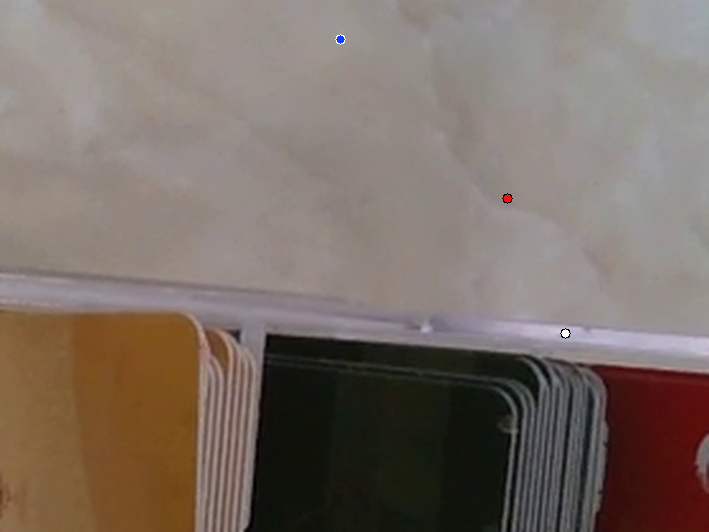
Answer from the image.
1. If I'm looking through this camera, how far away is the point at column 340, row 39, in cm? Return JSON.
{"result_cm": 16.8}
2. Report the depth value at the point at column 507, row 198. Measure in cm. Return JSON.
{"result_cm": 18.6}
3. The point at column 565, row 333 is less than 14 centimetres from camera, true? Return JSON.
{"result": false}
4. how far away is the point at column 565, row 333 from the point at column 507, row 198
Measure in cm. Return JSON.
{"result_cm": 2.8}
